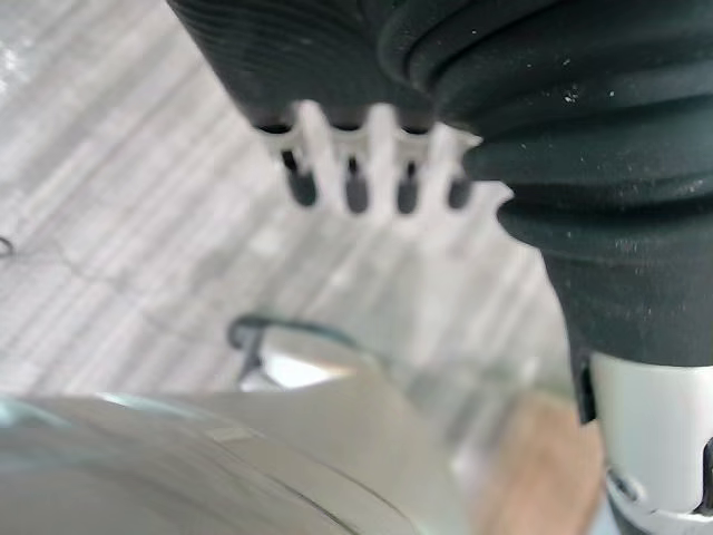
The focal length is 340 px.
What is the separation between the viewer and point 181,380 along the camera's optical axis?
46.8 centimetres

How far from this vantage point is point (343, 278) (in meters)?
0.53

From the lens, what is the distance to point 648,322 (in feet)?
0.23

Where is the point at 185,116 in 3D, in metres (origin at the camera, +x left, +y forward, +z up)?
(0.266, 0.496, 0.237)

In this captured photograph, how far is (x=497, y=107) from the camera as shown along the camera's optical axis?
0.210 ft

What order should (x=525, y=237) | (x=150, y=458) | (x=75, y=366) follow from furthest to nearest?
(x=75, y=366), (x=150, y=458), (x=525, y=237)

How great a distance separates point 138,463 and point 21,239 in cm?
52.2

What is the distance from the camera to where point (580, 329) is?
0.08 metres

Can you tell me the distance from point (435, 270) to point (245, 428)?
461 millimetres

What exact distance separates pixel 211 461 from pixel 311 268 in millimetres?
411

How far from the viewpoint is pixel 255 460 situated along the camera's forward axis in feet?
0.41

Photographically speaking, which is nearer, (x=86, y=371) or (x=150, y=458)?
(x=150, y=458)

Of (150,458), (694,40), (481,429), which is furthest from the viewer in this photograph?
(481,429)

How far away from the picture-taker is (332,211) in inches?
20.85

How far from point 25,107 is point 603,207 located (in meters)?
0.68

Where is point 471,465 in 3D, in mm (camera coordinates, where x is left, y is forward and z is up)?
(-171, 553, -305)

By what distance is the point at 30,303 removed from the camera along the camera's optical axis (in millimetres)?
438

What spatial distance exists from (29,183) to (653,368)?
2.143 ft

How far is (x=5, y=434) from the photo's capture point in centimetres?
9.5

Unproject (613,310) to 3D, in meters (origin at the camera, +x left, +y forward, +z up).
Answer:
(-0.054, 0.074, -0.007)

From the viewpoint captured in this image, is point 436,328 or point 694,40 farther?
point 436,328

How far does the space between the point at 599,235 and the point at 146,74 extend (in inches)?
24.84

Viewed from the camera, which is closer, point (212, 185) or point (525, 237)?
point (525, 237)
